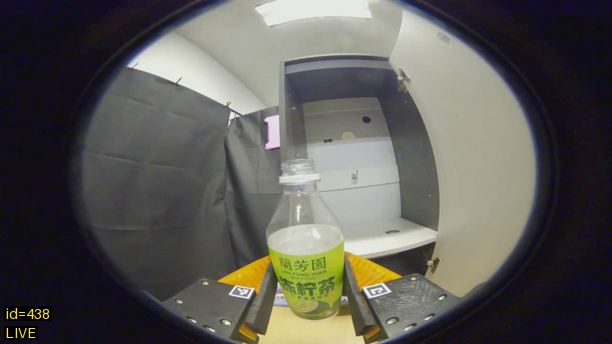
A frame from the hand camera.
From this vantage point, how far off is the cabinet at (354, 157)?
23.8 inches
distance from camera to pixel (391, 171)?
22.2 inches
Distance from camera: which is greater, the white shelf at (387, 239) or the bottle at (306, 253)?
the white shelf
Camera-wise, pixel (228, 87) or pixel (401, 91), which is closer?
pixel (401, 91)
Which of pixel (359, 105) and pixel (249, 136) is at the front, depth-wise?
pixel (359, 105)
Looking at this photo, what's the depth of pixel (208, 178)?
35.9 inches
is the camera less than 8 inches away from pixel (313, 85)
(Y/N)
N
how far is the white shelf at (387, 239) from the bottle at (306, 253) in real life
15.6 inches
